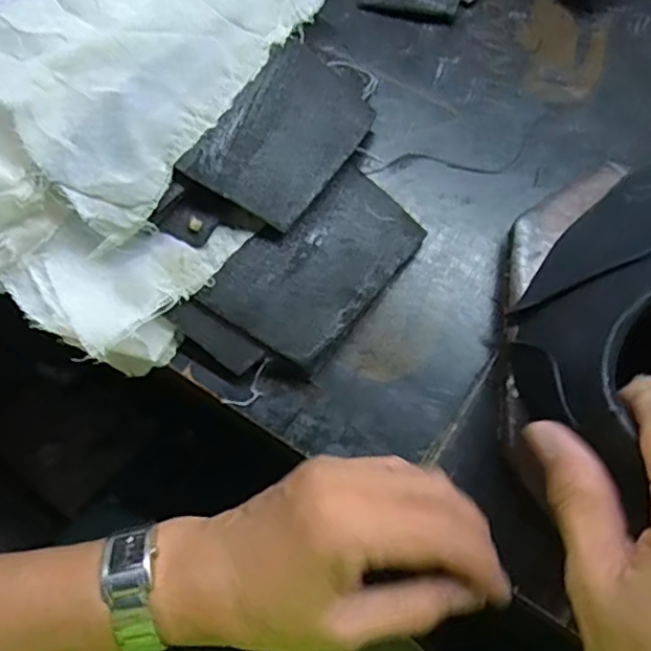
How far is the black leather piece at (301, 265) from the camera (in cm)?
33.4
